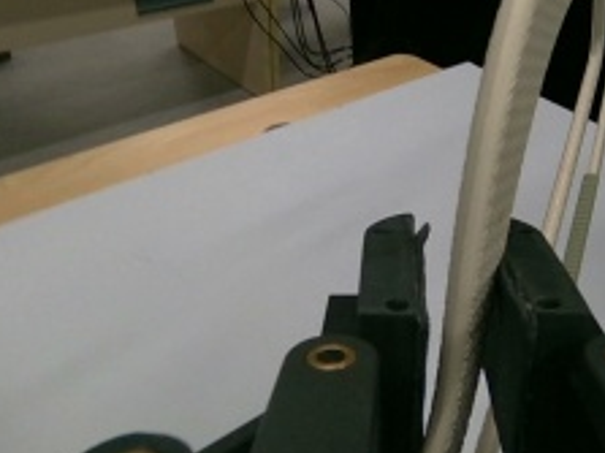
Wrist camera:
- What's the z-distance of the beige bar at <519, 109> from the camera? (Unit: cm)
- The depth is 8 cm.
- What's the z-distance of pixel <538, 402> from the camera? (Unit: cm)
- The depth is 7 cm.
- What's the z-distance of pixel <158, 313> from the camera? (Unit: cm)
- The depth is 38 cm.
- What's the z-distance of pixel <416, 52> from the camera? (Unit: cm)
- The depth is 158 cm.
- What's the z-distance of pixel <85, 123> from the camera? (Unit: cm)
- The depth is 177 cm.
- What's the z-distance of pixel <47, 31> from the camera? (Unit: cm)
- The depth is 143 cm.
